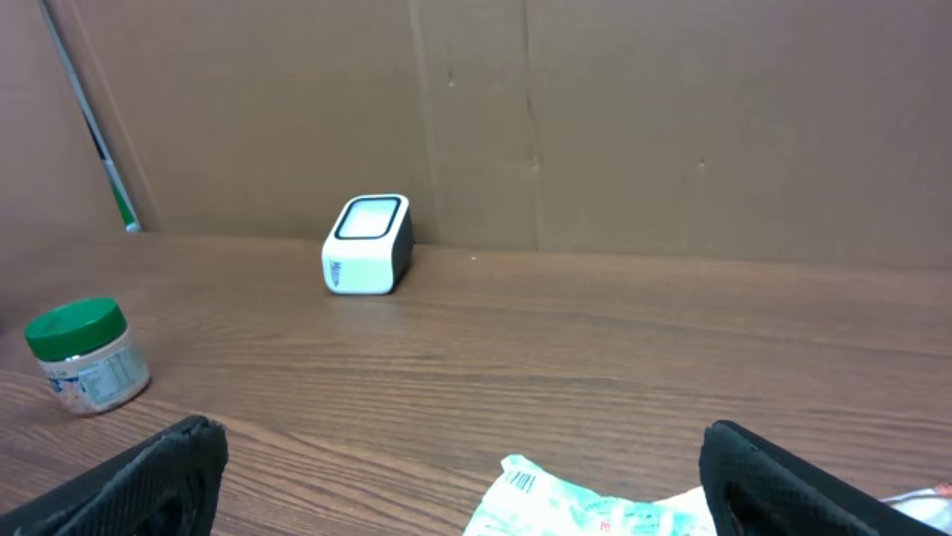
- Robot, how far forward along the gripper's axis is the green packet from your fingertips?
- 0.118 metres.
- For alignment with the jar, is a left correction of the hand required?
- Yes.
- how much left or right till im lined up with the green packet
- Right 0.034 metres.
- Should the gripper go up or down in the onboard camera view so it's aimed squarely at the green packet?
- Down.
